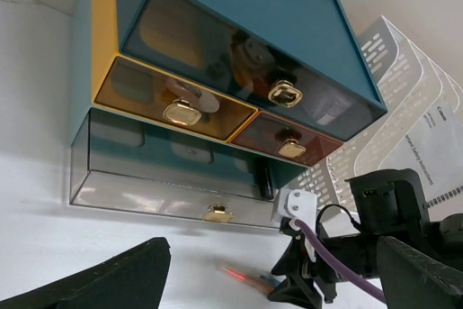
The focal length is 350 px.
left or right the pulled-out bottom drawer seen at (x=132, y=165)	left
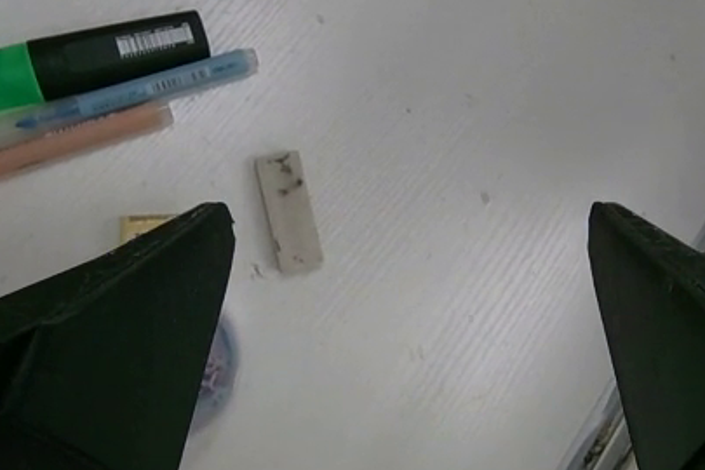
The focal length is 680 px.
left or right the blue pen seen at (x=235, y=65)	left
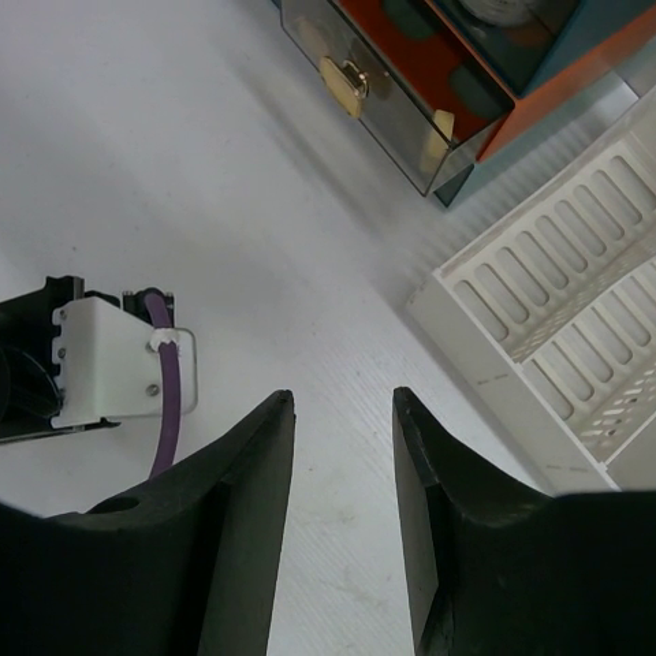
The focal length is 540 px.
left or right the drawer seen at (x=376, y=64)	right
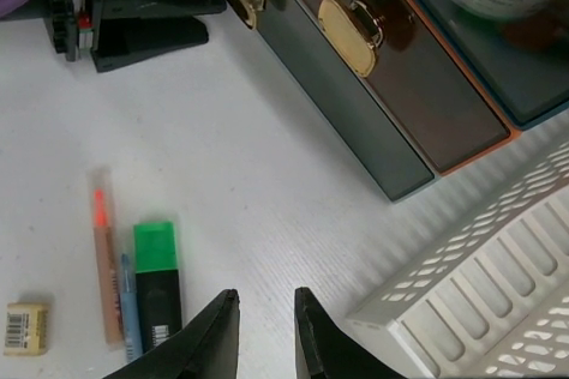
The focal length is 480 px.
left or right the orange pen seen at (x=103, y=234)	left
